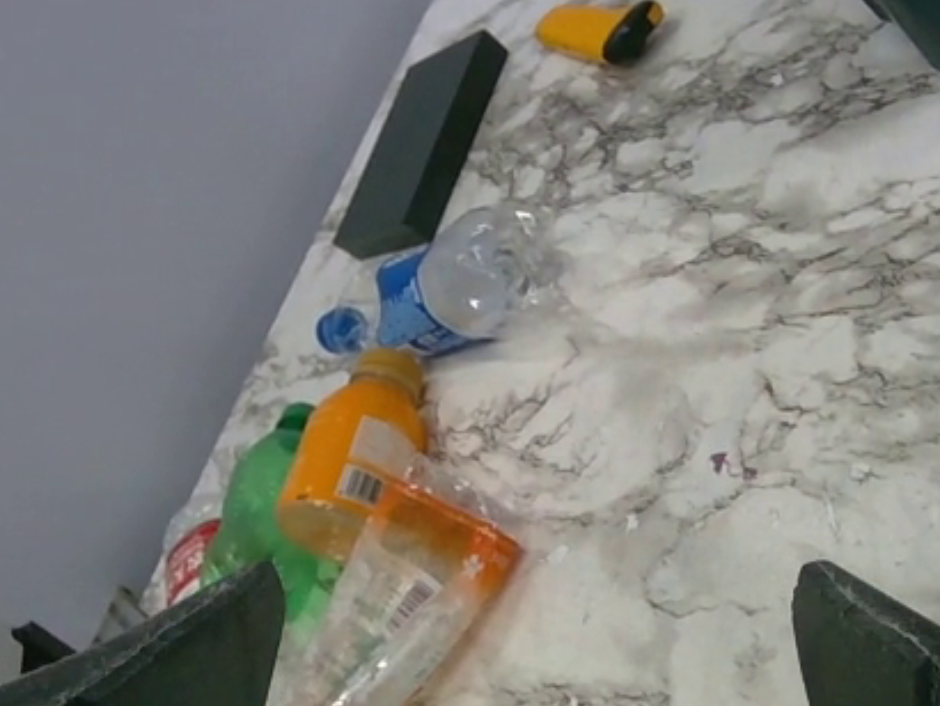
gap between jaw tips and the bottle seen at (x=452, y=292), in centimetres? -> 33.4 centimeters in a straight line.
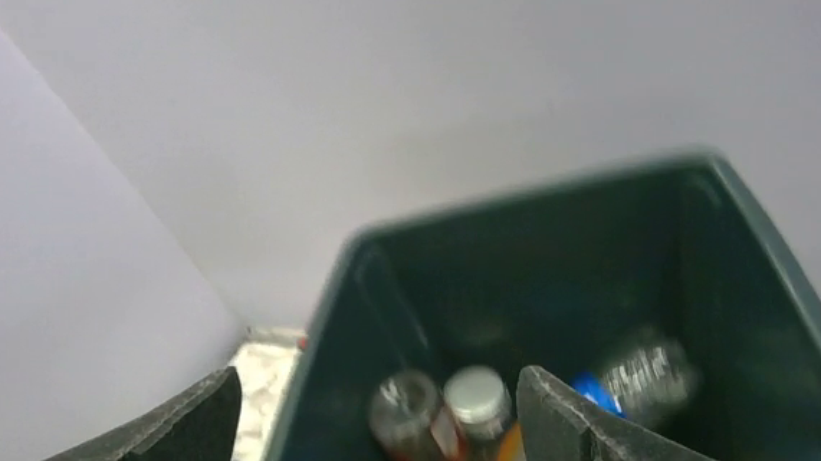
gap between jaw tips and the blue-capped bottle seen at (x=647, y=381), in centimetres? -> 33.7 centimeters in a straight line.
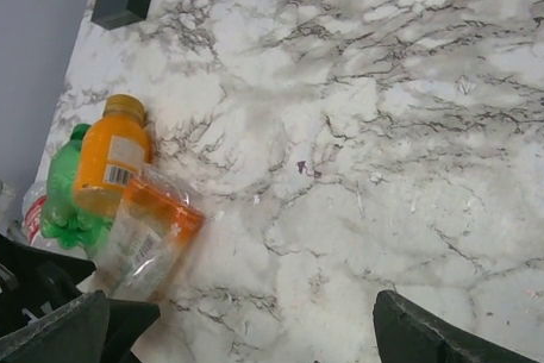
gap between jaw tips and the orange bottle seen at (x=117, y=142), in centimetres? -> 33.1 centimeters in a straight line.
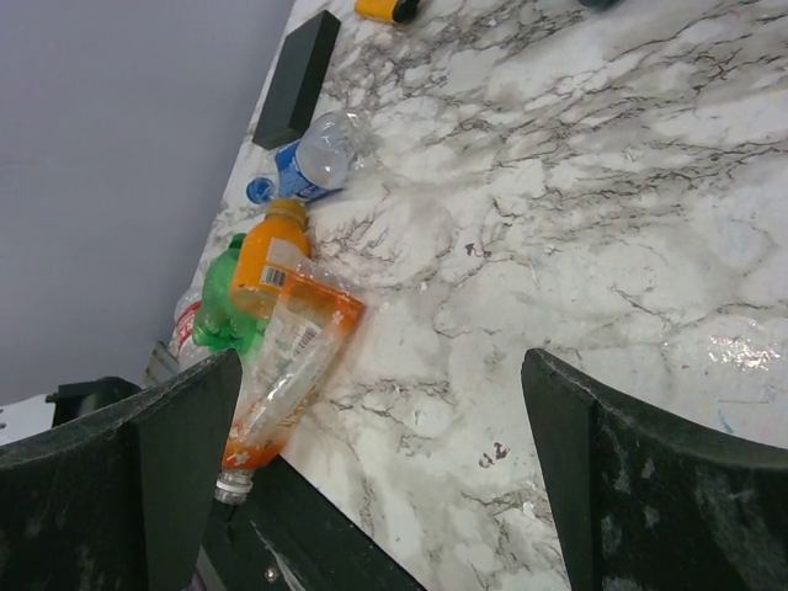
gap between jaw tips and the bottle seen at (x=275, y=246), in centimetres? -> 32.6 centimeters in a straight line.
